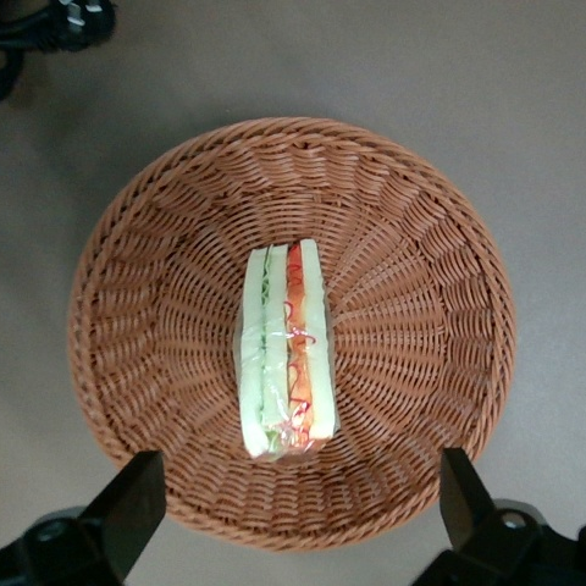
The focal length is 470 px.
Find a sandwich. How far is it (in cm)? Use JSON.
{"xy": [286, 350], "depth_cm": 27.5}
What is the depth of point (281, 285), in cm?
30.5
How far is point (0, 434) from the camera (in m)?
0.371
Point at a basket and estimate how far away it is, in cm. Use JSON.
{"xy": [189, 232], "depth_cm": 34.1}
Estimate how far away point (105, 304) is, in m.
0.314
